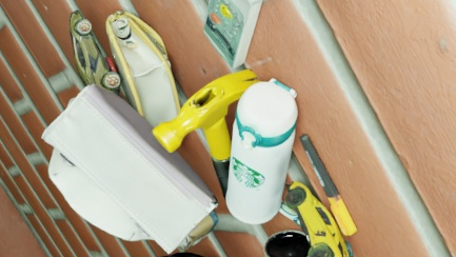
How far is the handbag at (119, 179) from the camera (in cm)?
113.1
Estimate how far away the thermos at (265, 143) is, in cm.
104.4
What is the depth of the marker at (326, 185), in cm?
101.9
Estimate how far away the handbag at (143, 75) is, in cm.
125.0
